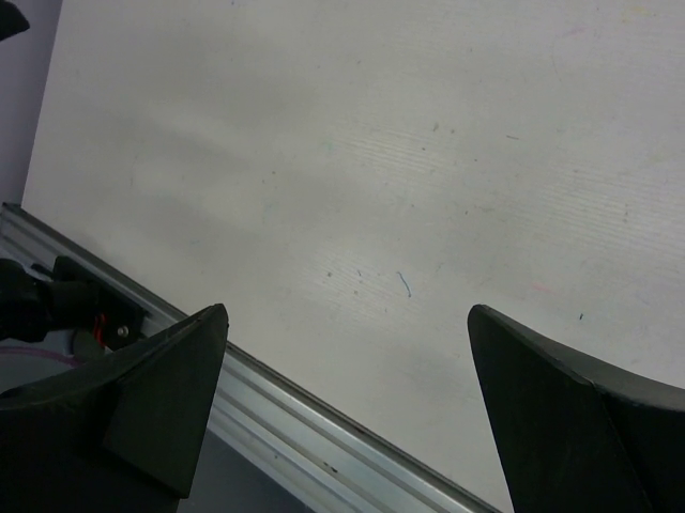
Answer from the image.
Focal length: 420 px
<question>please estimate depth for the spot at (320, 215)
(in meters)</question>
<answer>approximately 0.401 m</answer>
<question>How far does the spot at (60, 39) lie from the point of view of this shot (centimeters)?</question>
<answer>approximately 62.4 cm</answer>
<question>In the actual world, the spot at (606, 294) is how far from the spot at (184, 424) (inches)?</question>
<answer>approximately 11.2 in</answer>
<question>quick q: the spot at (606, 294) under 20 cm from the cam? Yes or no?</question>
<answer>no</answer>
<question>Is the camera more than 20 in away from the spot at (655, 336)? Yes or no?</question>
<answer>no</answer>
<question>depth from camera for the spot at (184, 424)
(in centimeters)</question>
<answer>approximately 11.1 cm</answer>
